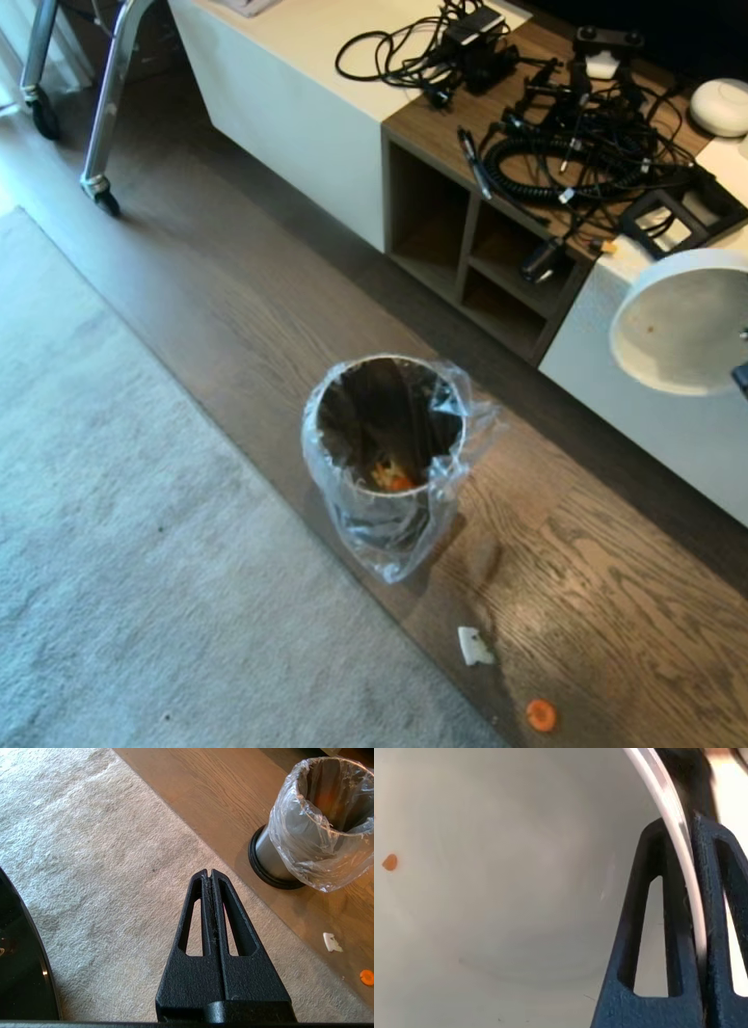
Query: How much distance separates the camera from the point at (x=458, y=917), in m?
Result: 0.186 m
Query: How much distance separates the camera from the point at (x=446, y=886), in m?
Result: 0.182 m
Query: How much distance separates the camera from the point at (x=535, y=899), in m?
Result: 0.175 m
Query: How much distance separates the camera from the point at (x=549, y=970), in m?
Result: 0.183 m
